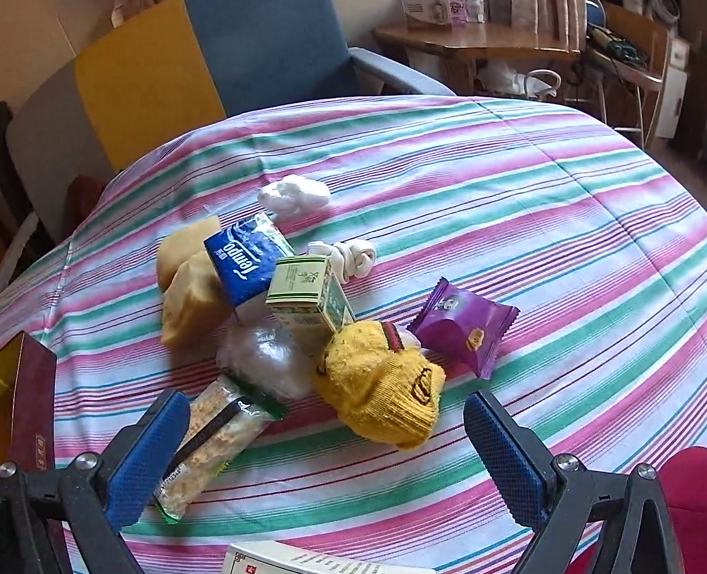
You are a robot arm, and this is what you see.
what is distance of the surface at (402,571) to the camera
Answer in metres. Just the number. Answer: 0.117
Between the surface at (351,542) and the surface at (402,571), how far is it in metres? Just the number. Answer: 0.036
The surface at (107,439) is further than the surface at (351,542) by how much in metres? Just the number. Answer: 0.052
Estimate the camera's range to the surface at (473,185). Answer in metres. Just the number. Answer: 0.311
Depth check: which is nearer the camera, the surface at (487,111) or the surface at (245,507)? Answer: surface at (245,507)
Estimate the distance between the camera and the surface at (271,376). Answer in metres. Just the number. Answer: 0.187
